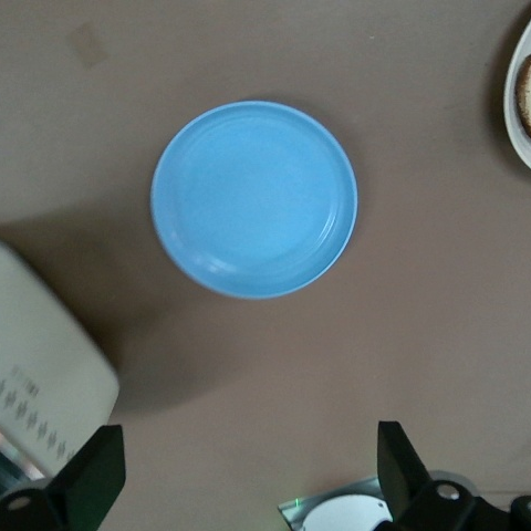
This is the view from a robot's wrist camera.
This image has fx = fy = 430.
Which side should I shove the toaster from, left or right, so it slides out of the frame across the more distant side edge?
left
Should a centred tool travel towards or away from the right side of the frame to grab the toaster?
away from
